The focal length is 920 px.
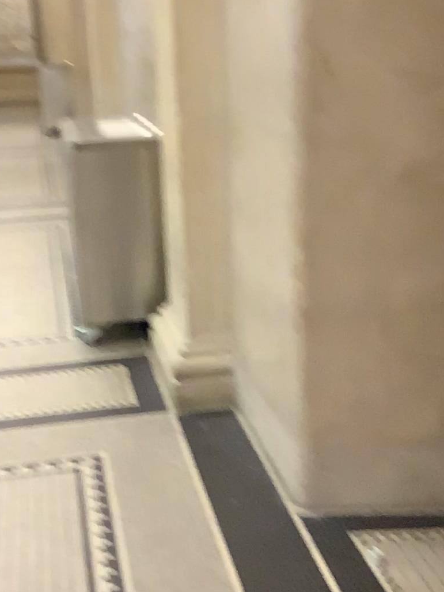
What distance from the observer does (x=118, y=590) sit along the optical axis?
2.56m

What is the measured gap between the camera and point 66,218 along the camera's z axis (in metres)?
4.36

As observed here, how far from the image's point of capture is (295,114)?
2627 millimetres

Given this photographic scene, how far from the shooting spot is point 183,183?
385 cm

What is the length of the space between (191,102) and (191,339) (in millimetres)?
978

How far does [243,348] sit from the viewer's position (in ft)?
11.3

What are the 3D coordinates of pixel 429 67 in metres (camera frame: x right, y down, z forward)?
(0.57, -0.63, 2.55)

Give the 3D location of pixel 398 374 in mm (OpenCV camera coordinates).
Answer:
(539, 239, 2818)

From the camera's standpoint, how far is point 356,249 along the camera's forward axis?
2702 mm

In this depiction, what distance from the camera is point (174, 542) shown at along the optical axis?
2.80 meters

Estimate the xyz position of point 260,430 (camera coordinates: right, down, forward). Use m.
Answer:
(0.14, 0.49, 3.35)

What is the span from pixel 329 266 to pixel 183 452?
3.51 ft

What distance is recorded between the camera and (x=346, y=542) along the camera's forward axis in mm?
2774

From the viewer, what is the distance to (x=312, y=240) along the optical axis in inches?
106
